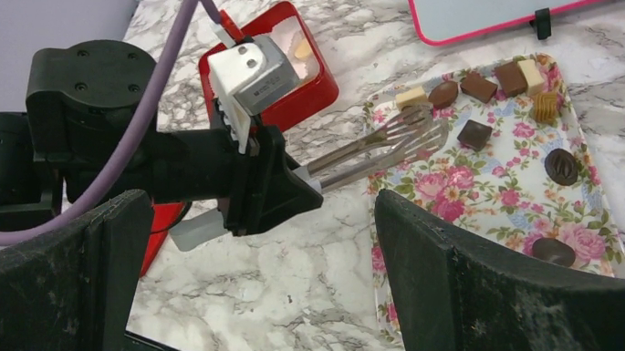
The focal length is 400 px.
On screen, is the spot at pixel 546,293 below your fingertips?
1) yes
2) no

1

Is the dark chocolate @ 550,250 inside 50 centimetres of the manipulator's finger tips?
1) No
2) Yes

2

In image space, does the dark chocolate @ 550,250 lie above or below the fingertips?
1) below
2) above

1

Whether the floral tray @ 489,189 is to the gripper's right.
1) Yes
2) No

1

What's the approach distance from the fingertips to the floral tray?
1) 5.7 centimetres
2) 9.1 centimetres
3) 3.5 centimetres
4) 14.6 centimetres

4

